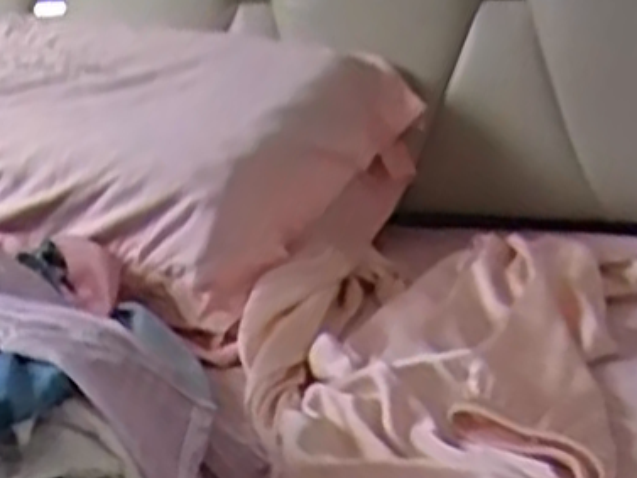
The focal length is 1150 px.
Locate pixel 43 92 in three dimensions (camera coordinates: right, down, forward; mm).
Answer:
(-345, -185, 1431)

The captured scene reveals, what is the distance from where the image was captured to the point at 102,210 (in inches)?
47.75

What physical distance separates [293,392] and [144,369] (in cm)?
31.2

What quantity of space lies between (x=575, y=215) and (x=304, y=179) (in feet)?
1.352

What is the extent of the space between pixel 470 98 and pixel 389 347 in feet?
2.304

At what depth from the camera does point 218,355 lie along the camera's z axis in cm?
105.7

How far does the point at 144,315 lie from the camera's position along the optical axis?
1046 mm

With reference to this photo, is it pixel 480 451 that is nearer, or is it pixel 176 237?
pixel 480 451

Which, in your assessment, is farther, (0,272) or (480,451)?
(0,272)

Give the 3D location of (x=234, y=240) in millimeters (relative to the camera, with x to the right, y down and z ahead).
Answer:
(-88, 2, 1204)

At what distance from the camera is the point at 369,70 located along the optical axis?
144.9cm

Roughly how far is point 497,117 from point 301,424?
0.938 meters

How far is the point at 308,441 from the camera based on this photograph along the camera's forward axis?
82.6 cm

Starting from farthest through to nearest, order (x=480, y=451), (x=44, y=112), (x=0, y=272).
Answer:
(x=44, y=112), (x=0, y=272), (x=480, y=451)

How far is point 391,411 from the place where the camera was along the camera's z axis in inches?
34.32

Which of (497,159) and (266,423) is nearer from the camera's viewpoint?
(266,423)

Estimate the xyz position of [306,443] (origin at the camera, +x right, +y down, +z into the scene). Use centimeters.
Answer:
(-0.8, 14.6, 82.4)

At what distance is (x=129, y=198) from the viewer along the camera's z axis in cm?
120.6

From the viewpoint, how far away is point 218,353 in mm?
1058

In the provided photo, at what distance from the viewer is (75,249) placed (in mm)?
1167

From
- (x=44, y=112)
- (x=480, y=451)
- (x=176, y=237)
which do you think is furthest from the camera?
(x=44, y=112)

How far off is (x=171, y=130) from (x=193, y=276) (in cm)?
23.0

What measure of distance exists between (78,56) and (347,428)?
0.817 metres
